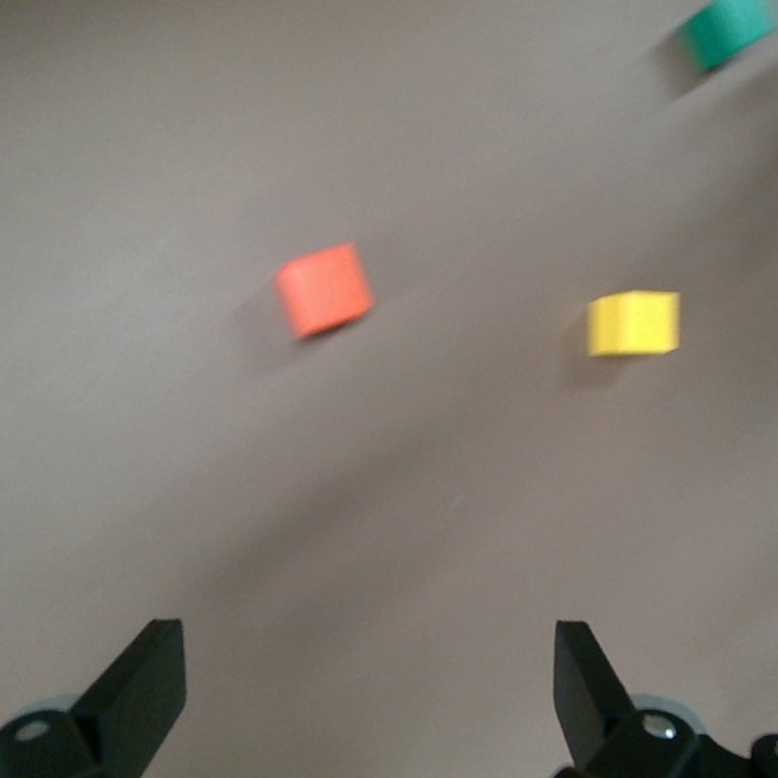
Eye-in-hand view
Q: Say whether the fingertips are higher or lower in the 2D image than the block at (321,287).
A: lower
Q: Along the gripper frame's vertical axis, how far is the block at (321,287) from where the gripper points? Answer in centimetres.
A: up 11.4 centimetres
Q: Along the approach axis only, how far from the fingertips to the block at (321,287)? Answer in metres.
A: approx. 0.294 metres
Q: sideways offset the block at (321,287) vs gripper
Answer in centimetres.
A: left 5.4 centimetres
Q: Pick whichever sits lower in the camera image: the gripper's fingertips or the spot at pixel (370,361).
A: the gripper's fingertips
